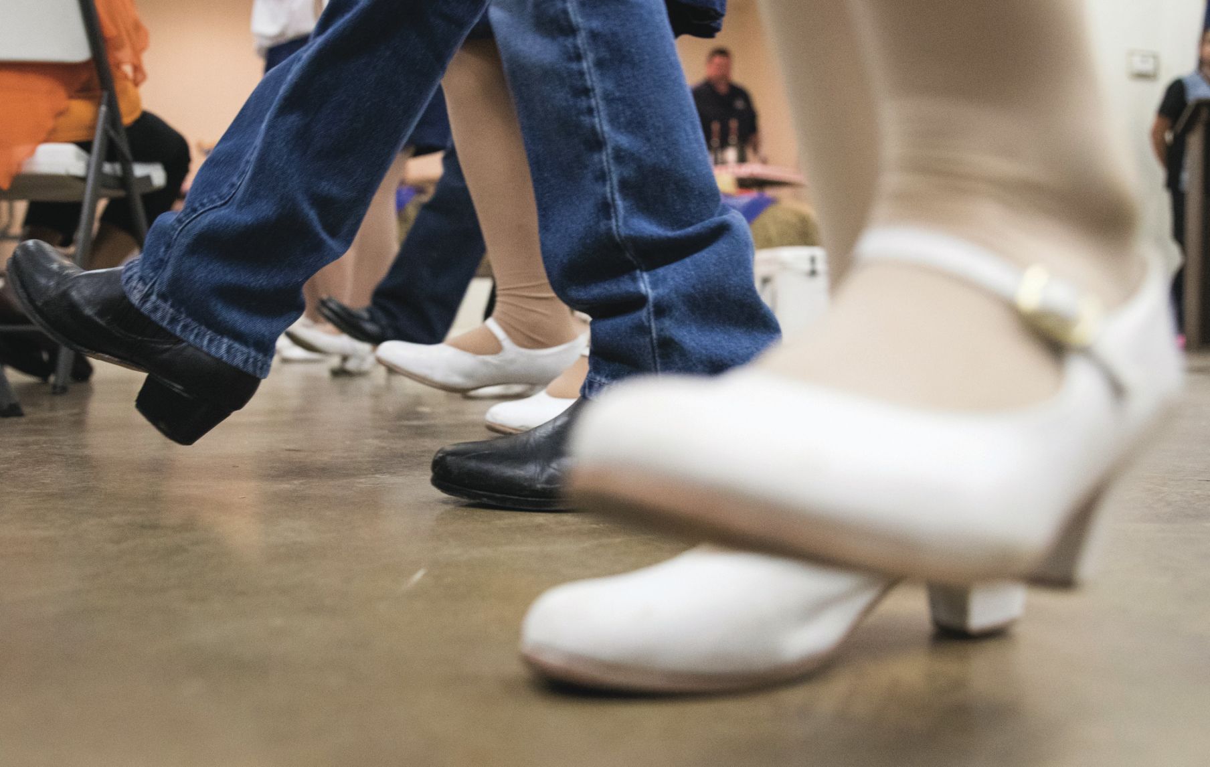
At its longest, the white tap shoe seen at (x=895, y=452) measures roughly 23.8 cm.
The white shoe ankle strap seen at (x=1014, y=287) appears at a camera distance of 68.9 cm.
